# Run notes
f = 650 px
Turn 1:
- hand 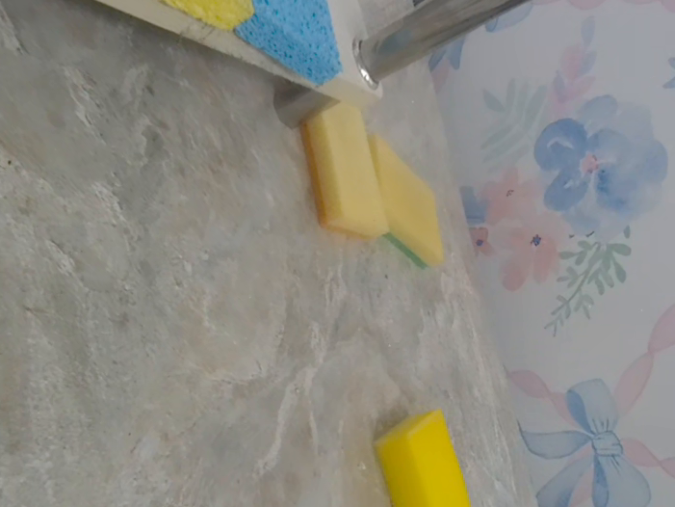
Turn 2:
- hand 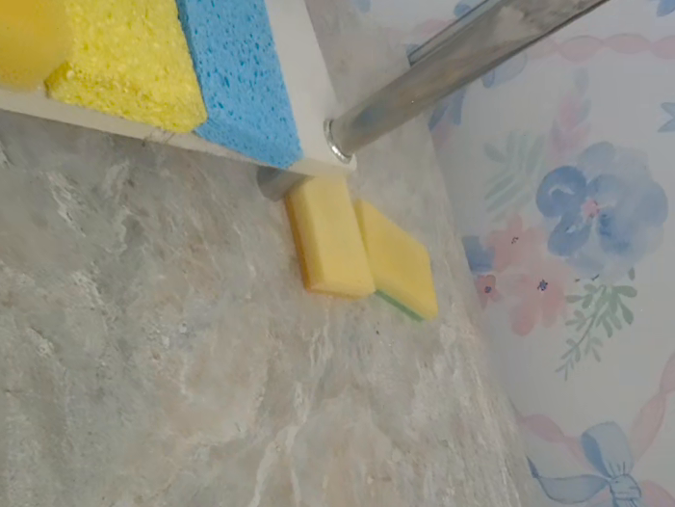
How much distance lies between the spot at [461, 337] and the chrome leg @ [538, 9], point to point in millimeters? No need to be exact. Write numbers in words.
three hundred seventy-two millimetres
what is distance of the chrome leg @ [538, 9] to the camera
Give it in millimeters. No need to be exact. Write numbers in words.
three hundred ninety-six millimetres
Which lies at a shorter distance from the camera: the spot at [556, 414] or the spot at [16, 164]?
the spot at [16, 164]
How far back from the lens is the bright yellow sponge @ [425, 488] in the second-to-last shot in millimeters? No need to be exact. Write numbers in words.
four hundred seventeen millimetres
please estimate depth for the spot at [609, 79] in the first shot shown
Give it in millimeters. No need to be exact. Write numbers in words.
eight hundred eleven millimetres
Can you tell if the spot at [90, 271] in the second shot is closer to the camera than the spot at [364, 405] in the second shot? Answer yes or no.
yes
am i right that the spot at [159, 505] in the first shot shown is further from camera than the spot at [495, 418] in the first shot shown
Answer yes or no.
no
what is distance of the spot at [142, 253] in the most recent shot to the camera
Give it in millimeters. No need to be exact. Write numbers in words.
three hundred fifty-seven millimetres
